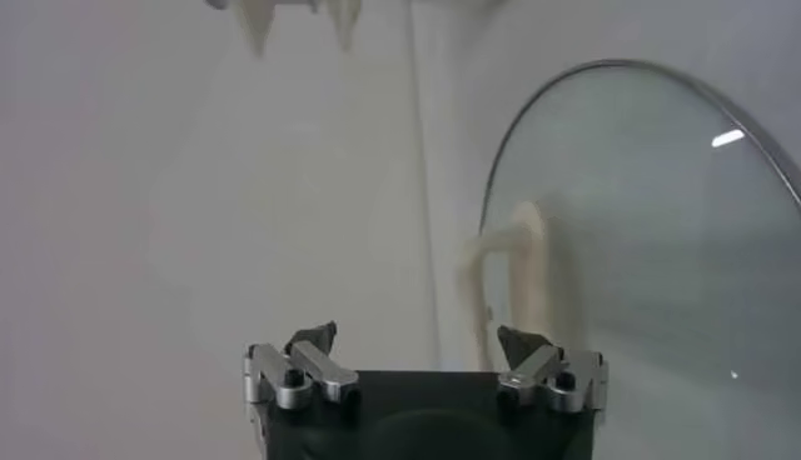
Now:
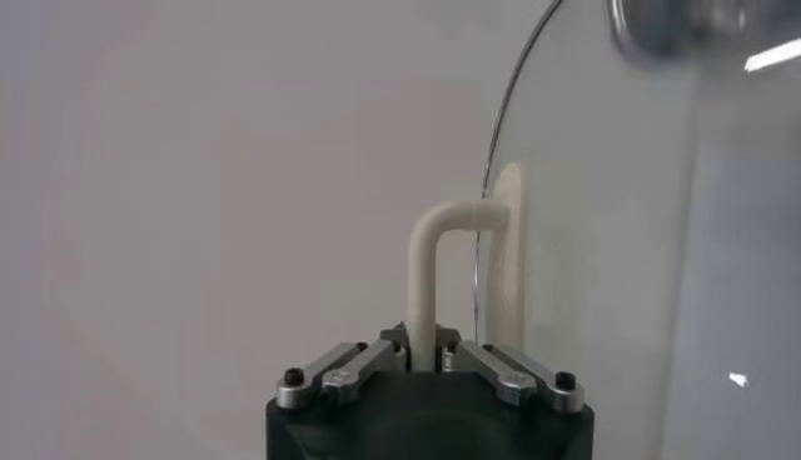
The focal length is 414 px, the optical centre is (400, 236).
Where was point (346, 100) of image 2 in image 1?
[54, 72]
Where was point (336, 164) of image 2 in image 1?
[54, 136]
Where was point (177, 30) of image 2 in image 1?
out of view
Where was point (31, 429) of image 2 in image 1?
out of view
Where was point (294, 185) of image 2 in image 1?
[7, 164]
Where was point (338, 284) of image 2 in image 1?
[78, 256]
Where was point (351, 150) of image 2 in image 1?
[69, 121]
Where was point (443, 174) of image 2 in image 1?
[173, 130]
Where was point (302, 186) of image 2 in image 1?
[17, 164]
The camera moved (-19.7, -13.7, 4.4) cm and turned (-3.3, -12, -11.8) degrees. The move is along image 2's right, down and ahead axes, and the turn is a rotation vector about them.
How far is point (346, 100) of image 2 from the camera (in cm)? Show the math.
Match in image 1: (54, 72)
Lens distortion: small
With the camera's turn undone = (54, 72) rotated by (3.3, 12, 11.8) degrees = (210, 14)
Disparity in x = 210 - 346 = -136 px
Pixels from centre = 210 - 400 = -190 px
Depth = (focal length × move right - pixels from centre × move ahead) / disparity = (414 × (-19.7) - (-190) × 4.4) / (-136) = (-8155.8 - (-836)) / (-136) = -7319.8 / (-136) = 53.8 cm
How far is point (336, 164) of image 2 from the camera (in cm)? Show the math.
Match in image 1: (54, 136)
Lens distortion: small
With the camera's turn undone = (54, 136) rotated by (3.3, 12, 11.8) degrees = (201, 72)
Disparity in x = 201 - 336 = -135 px
Pixels from centre = 201 - 400 = -199 px
Depth = (focal length × move right - pixels from centre × move ahead) / disparity = (414 × (-19.7) - (-199) × 4.4) / (-135) = (-8155.8 - (-875.6)) / (-135) = -7280.2 / (-135) = 53.9 cm
